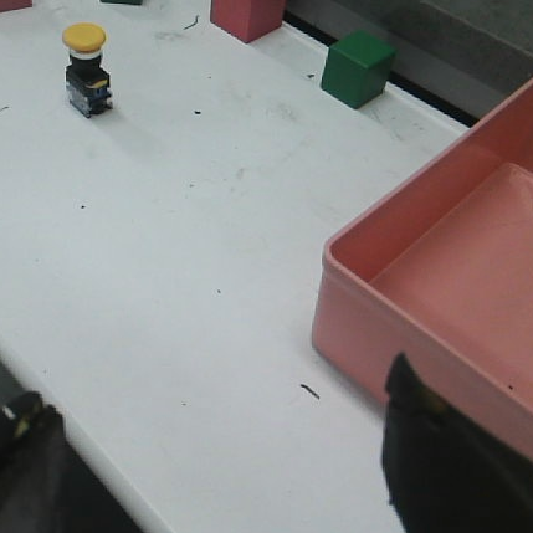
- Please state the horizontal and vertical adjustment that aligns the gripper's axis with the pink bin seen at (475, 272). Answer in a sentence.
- Move 208 mm to the right and 109 mm down.
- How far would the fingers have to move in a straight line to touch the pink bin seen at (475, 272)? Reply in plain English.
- Distance from the fingertips to the pink bin seen at (475, 272): 432 mm.
